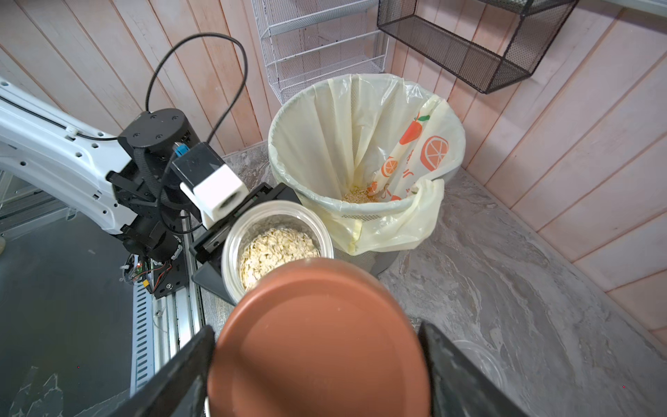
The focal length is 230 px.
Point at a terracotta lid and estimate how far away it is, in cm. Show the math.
Location: (318, 351)
Edge pixels: (219, 337), (416, 337)
Apparent size = 416 − 219 = 197 px
True size ≈ 6.8 cm
Distance = focal length × true size ÷ apparent size = 230 × 6.8 ÷ 197 = 7.9 cm
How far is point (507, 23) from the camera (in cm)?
46.3
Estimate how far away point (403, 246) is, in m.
0.257
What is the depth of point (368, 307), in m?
0.079
